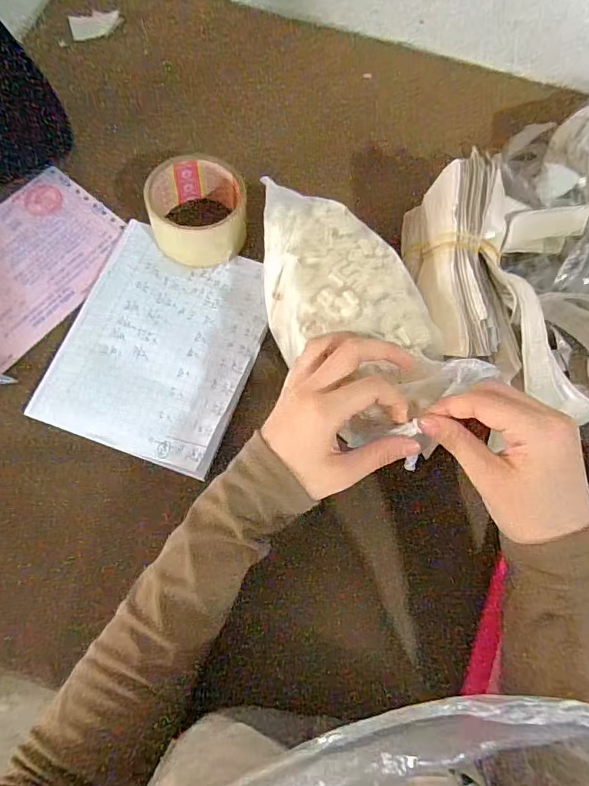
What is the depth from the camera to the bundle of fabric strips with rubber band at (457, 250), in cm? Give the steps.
Opposite edges: (481, 153), (507, 378)
Physical size parallel to the image plane ≈ 18.5 cm
Size in pixels = √((507 - 481)² + (378 - 153)²) = 226 px
Focal length ≈ 470 px
Depth = focal length · physical size / size in pixels = 470 · 18.5 / 226 = 38.5 cm
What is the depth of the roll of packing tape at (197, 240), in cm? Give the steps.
Opposite edges: (195, 154), (195, 268)
Physical size parallel to the image plane ≈ 10.4 cm
Size in pixels = 268 - 154 = 114 px
Depth = focal length · physical size / size in pixels = 470 · 10.4 / 114 = 42.9 cm
